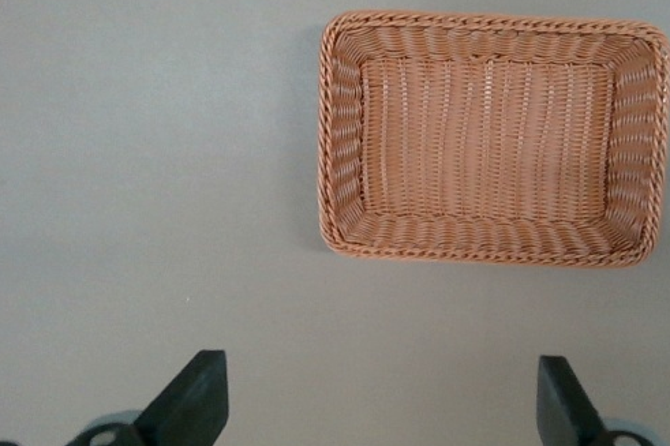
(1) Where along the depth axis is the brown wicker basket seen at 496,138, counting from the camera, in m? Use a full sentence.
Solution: Measured from the camera, the brown wicker basket seen at 496,138 is 0.582 meters away.
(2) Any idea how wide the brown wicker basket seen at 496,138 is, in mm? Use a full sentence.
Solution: Measured across, the brown wicker basket seen at 496,138 comes to 245 millimeters.
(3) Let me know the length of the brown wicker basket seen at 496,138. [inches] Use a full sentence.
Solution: The maximum extent of the brown wicker basket seen at 496,138 is roughly 13.6 inches.
